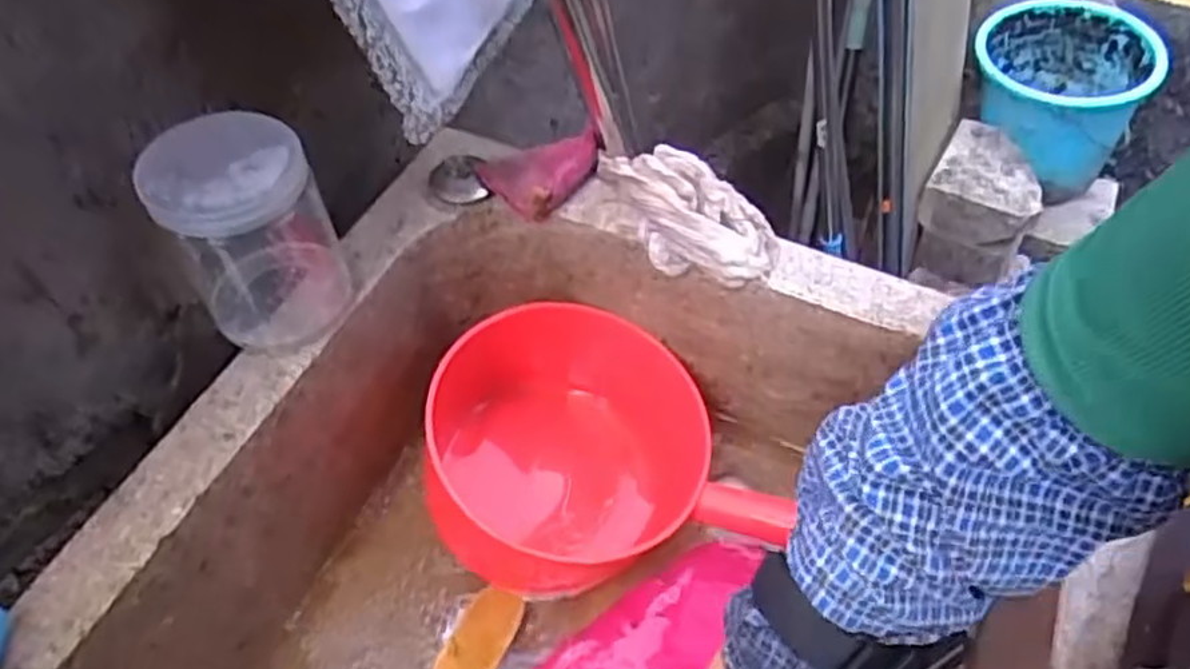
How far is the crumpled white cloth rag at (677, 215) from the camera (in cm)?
61.5
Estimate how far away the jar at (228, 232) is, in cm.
51.8
